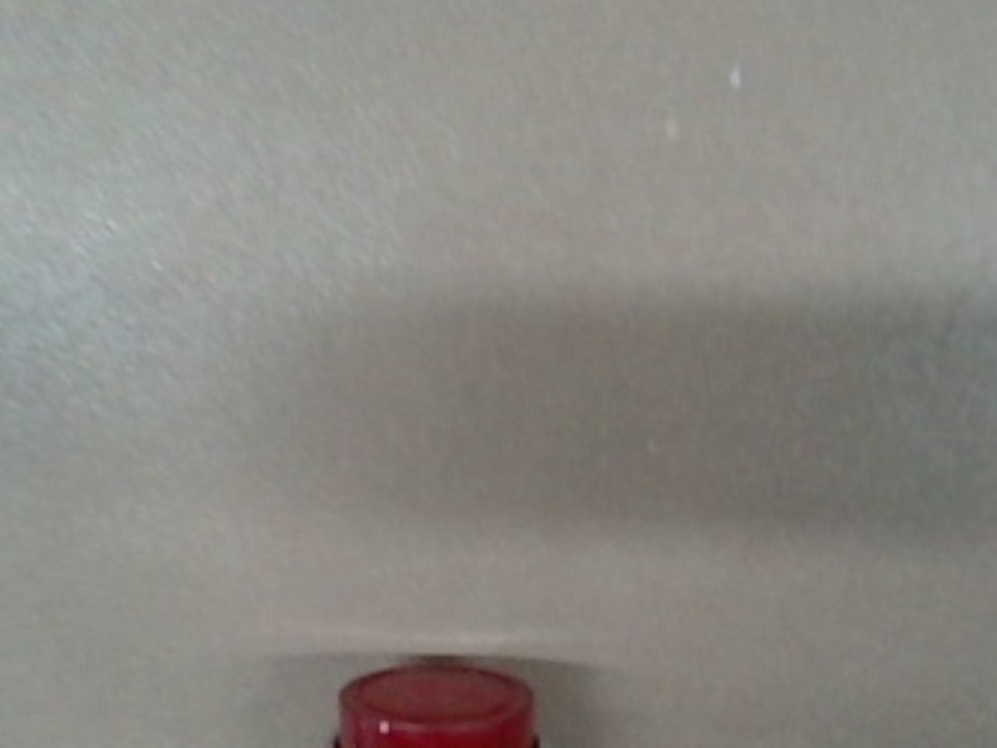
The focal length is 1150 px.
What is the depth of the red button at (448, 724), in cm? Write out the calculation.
Actual size ≈ 2.2 cm
Edge pixels: (342, 724), (532, 724)
Size in pixels = 532 − 342 = 190 px
Distance = focal length × actual size / size in pixels = 1150 × 2.2 / 190 = 13.3 cm
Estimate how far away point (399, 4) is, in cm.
14.0
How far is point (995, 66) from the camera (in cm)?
14.0
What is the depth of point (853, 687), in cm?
15.4
